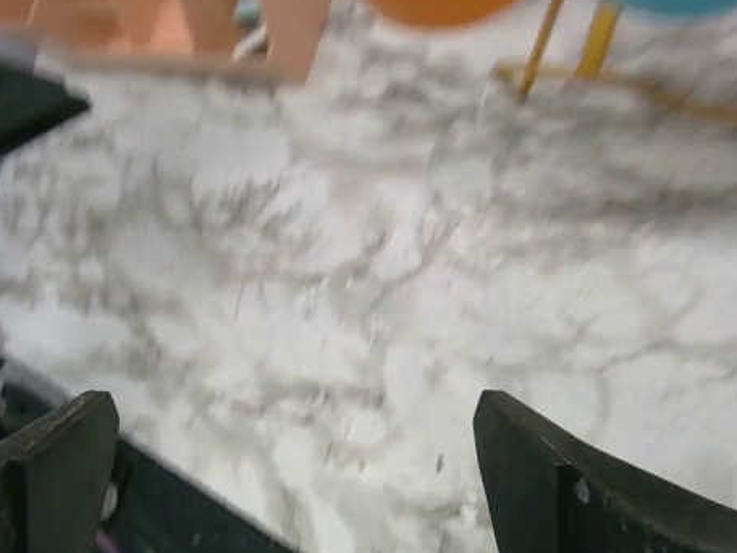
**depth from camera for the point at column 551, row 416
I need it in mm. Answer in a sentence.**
From the viewpoint of this photo, the point at column 551, row 416 is 381 mm away.

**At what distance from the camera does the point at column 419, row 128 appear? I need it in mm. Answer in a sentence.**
Relative to the camera, the point at column 419, row 128 sits at a depth of 463 mm.

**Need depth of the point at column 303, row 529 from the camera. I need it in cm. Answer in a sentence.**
The z-distance from the camera to the point at column 303, row 529 is 44.8 cm.

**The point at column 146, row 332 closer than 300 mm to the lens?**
no

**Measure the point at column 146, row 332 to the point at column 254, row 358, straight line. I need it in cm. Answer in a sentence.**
Between the point at column 146, row 332 and the point at column 254, row 358, the distance is 12.0 cm.

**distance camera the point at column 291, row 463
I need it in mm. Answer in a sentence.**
The point at column 291, row 463 is at a depth of 463 mm.

